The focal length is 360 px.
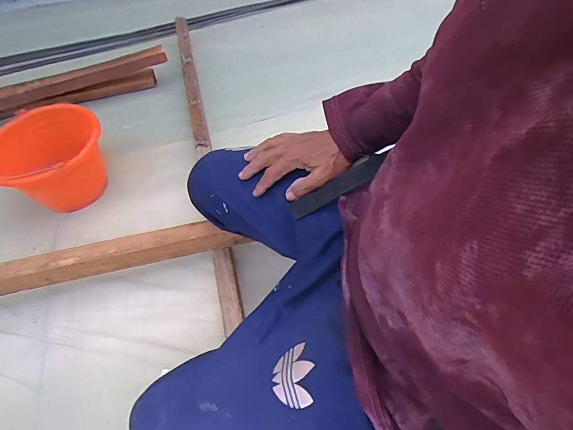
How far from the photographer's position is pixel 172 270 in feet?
2.430

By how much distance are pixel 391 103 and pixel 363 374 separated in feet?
1.051

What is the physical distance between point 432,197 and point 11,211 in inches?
38.04

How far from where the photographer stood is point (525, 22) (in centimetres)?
16.7

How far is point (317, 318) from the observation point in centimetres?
43.2

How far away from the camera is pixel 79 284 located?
71.4 cm

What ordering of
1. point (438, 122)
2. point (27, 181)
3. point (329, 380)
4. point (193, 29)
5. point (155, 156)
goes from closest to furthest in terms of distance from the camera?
point (438, 122), point (329, 380), point (27, 181), point (155, 156), point (193, 29)

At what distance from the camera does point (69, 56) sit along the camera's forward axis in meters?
1.217

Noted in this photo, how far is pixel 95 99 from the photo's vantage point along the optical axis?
106.0 cm

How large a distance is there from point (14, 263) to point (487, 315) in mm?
733

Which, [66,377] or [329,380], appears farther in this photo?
[66,377]

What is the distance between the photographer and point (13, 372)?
2.077 ft

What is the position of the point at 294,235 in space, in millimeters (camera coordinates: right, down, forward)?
(11, 28, 506)

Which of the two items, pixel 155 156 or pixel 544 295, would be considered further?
pixel 155 156

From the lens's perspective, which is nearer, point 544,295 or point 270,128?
point 544,295

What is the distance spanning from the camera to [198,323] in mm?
676

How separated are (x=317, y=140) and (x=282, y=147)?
0.168 feet

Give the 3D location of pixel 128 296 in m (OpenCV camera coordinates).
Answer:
(-0.307, 0.159, 0.703)

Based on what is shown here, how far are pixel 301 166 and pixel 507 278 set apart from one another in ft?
1.192

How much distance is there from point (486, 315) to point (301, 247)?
1.069ft

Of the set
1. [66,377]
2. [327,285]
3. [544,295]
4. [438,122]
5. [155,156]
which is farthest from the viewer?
[155,156]

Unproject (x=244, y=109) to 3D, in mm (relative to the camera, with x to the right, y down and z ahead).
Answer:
(-122, -305, 1045)

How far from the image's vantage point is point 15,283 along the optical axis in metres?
0.630
